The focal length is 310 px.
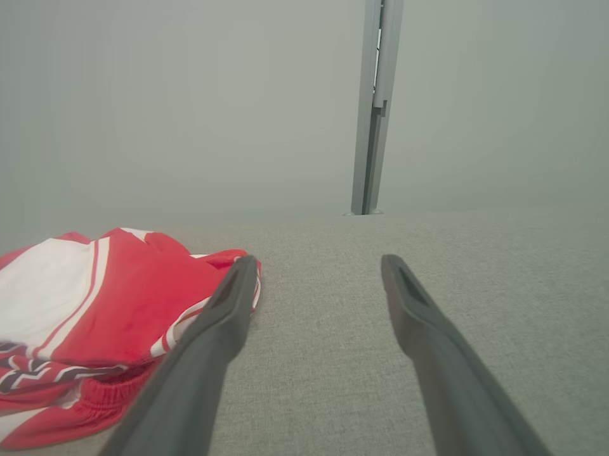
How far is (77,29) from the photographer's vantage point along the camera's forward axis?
0.532 meters

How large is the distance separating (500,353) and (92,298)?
0.305 m

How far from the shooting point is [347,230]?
40.3 cm

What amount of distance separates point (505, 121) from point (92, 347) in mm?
831

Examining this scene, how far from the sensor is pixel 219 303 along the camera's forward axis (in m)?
0.086

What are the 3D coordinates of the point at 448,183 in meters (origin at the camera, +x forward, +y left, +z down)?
(0.752, -0.354, -0.109)

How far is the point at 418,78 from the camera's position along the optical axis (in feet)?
2.059

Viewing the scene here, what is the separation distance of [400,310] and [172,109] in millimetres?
653

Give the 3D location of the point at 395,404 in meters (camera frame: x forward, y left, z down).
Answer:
(0.195, -0.057, 0.111)

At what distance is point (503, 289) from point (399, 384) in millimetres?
156

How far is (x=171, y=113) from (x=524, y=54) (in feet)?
2.430

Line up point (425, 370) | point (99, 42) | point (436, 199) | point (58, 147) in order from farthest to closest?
point (436, 199)
point (58, 147)
point (99, 42)
point (425, 370)

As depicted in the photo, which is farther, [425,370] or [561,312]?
[561,312]

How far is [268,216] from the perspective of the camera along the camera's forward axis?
743mm

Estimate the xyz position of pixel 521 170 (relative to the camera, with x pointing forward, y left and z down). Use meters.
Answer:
(0.747, -0.547, -0.146)

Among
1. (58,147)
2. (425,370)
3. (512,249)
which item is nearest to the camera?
(425,370)

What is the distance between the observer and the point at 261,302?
280 mm

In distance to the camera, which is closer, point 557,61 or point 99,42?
point 99,42

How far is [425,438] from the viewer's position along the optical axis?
0.179 m

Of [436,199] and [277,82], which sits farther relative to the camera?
[436,199]

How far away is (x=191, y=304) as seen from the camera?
22.0 cm

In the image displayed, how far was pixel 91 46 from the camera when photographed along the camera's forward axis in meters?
0.547

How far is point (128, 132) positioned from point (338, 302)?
0.572 m
